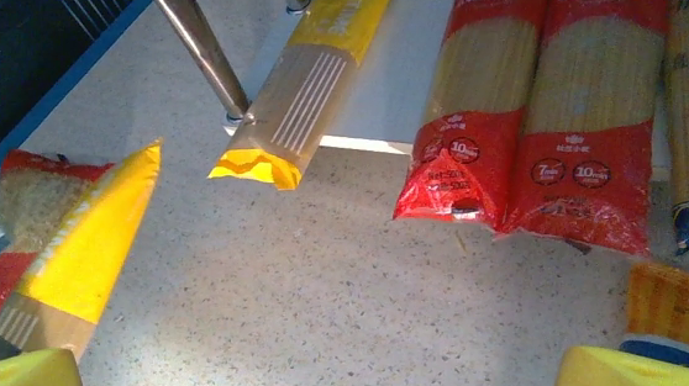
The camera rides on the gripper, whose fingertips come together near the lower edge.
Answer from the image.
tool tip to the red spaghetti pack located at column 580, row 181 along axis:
20.2 cm
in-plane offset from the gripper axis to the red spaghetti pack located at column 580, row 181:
16.6 cm to the right and 5.3 cm down
